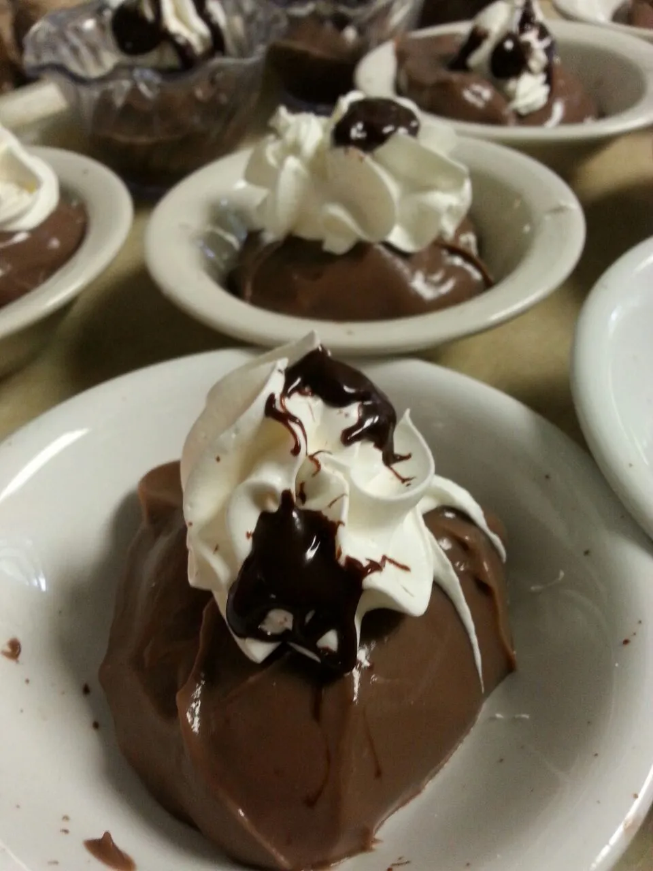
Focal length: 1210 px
Report the depth value at the whipped cream swirl near (325, 488). (in centimeters) Round it. Reply in plain English. Answer: Relative to the camera, the whipped cream swirl near (325, 488) sits at a depth of 22 cm.
Let me know the depth of the chocolate syrup drizzle near (310, 535). (in centimeters) Round it. Reply in plain English. Answer: In this image, the depth of the chocolate syrup drizzle near (310, 535) is roughly 21 cm.
I'm wondering how far the chocolate syrup drizzle near (310, 535) is from the whipped cream swirl near (325, 488). (in centimeters) Round it. Reply in plain English. Answer: The 3D distance between the whipped cream swirl near (325, 488) and the chocolate syrup drizzle near (310, 535) comes to 1 cm.
what depth is the spot at (285, 545) at
(in centimeters) Round it. Reply in plain English. Answer: The spot at (285, 545) lies at roughly 21 cm from the camera.
How far away from the viewer does the spot at (280, 581) sit? (in centimeters) Round it. Reply in plain English. Answer: As far as I can tell, the spot at (280, 581) is 21 cm from the camera.
Work out how far the spot at (280, 581) is from the spot at (600, 618). (in centimeters) Round it. Reply in plain English. Answer: The vector from the spot at (280, 581) to the spot at (600, 618) has a length of 6 cm.
How much distance separates the camera from the spot at (171, 546)? (in centimeters) Round it. Reply in plain English. Answer: From the viewpoint of this photo, the spot at (171, 546) is 24 cm away.
Find the depth of the spot at (600, 618). (in centimeters) Round it. Reply in plain English. Answer: The distance from the camera to the spot at (600, 618) comes out to 22 cm.
